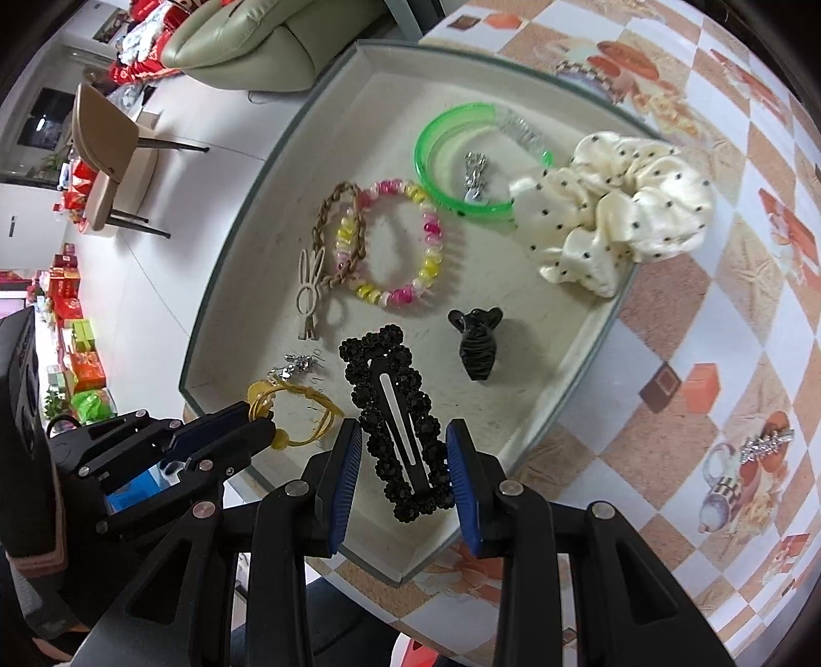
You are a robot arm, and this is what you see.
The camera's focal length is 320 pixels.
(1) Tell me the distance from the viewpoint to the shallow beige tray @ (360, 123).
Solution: Around 17.6 cm.
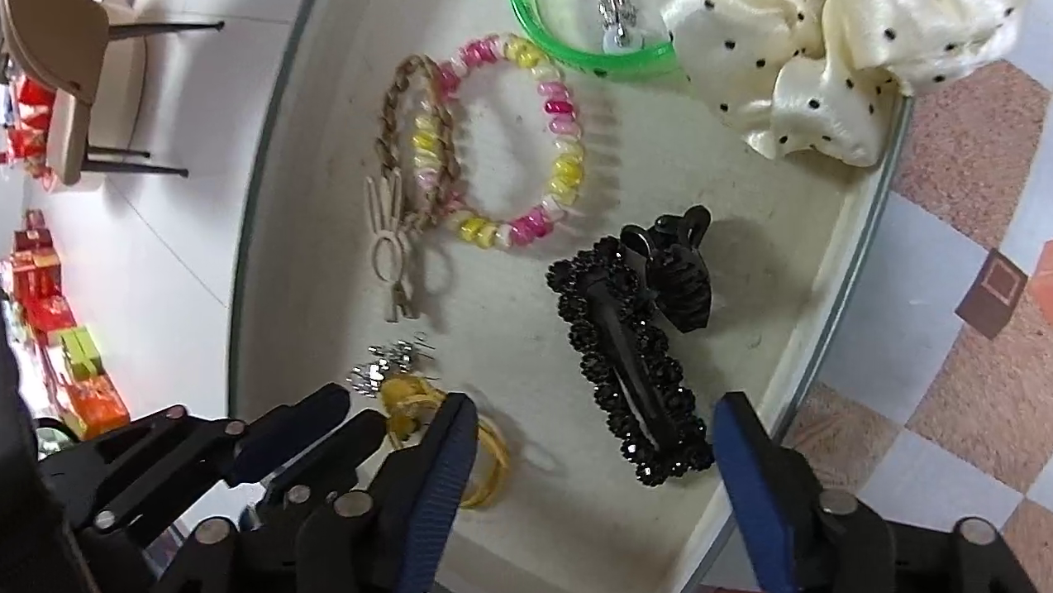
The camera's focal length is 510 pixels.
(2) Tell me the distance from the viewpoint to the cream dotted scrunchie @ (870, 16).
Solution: Around 8.8 cm.
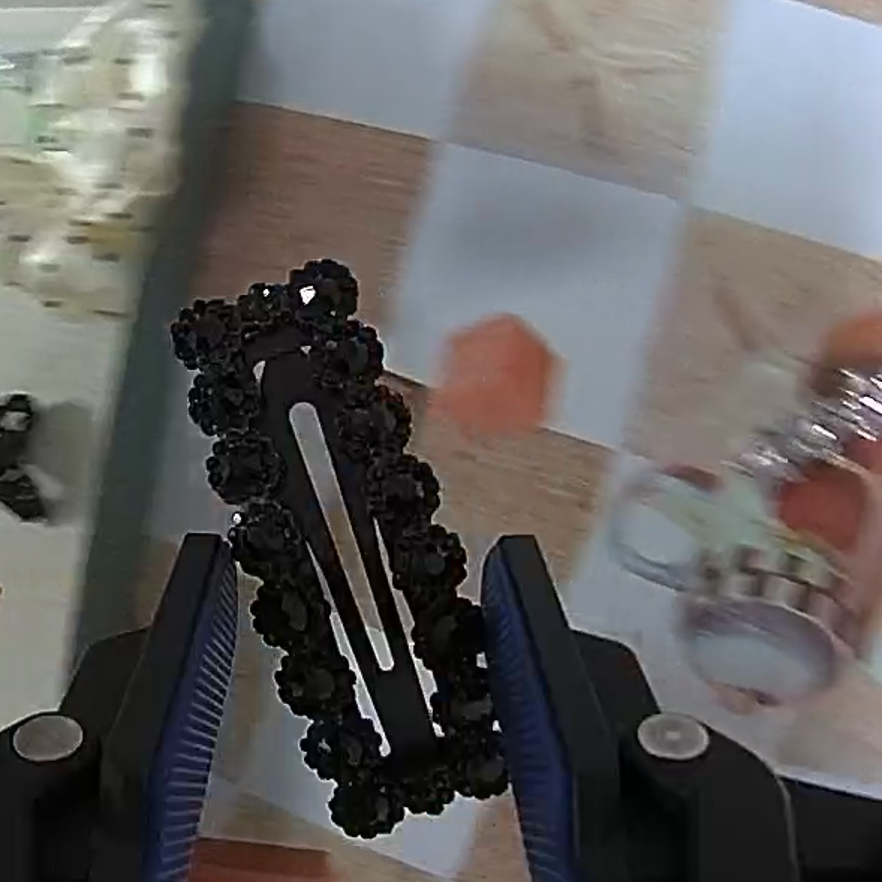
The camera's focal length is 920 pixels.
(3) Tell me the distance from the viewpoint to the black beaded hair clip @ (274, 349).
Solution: Around 12.8 cm.
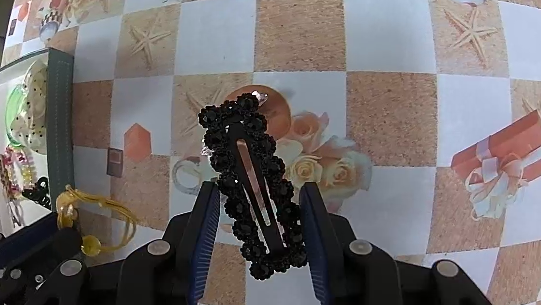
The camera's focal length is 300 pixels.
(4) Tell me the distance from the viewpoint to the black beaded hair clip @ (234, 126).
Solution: Around 12.7 cm.
